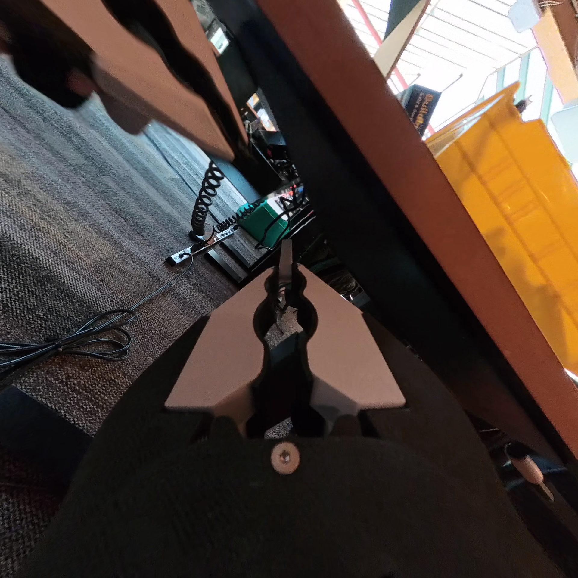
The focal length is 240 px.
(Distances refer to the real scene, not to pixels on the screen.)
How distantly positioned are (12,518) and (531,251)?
0.776 meters

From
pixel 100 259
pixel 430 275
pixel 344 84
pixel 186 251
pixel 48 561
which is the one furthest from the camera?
pixel 186 251

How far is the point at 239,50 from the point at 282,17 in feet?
0.595

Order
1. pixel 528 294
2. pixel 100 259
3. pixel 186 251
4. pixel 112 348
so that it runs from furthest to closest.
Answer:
pixel 186 251 > pixel 100 259 > pixel 112 348 > pixel 528 294

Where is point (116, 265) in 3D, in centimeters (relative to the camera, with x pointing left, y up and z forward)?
(58.9, 8.1, 83.0)

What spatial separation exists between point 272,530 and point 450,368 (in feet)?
0.924

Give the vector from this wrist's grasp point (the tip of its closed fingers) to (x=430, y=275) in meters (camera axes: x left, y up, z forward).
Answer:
(-0.110, -0.003, 0.033)

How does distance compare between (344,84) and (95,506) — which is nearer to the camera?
(95,506)

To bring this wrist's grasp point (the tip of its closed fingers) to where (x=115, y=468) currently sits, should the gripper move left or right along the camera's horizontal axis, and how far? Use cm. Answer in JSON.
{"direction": "left", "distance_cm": 3.6}

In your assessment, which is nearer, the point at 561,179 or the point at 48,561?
the point at 48,561

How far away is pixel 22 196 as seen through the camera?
2.357 feet

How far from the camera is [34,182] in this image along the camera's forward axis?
2.559 feet

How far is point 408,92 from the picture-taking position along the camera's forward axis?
451 millimetres

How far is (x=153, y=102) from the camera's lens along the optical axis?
4.29 inches

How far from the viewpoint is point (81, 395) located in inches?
20.96

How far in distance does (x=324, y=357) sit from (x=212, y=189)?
69.0 cm

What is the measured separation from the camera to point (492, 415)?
0.272m

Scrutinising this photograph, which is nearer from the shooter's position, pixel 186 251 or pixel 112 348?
pixel 112 348

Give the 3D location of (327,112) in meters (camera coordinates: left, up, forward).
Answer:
(-0.023, 0.107, 0.147)

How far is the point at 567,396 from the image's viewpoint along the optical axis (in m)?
0.210

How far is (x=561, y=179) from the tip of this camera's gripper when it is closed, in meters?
0.248

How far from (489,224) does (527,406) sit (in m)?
0.175

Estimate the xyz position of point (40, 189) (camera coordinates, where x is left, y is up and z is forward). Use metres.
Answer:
(0.801, 0.320, 0.781)

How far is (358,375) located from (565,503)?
459mm

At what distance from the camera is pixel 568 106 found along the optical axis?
6.576 feet

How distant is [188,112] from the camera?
0.116 meters

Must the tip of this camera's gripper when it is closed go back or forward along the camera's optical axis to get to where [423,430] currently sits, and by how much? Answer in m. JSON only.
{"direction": "back", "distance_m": 0.095}
